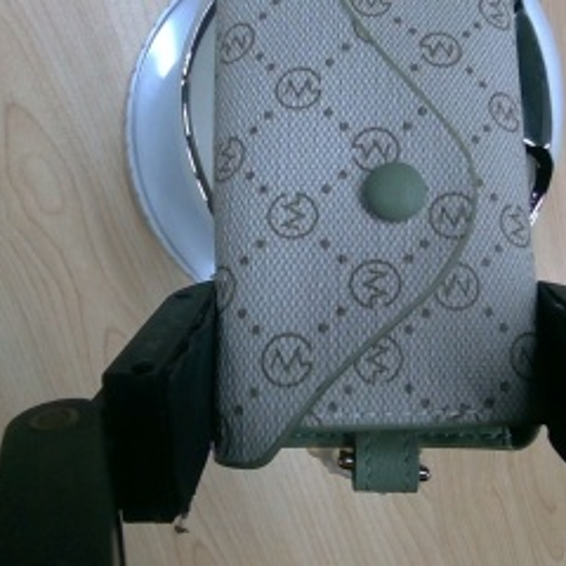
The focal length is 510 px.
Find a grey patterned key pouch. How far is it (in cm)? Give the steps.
Location: (378, 279)
Opposite edges: (218, 247), (529, 244)
Size in pixels = √((529 - 218)² + (247 - 244)²) = 311 px
Actual size ≈ 5.3 cm
Depth = focal length × actual size / size in pixels = 510 × 5.3 / 311 = 8.7 cm
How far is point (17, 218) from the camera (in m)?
0.205
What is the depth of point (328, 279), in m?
0.084
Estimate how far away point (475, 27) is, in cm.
9.3
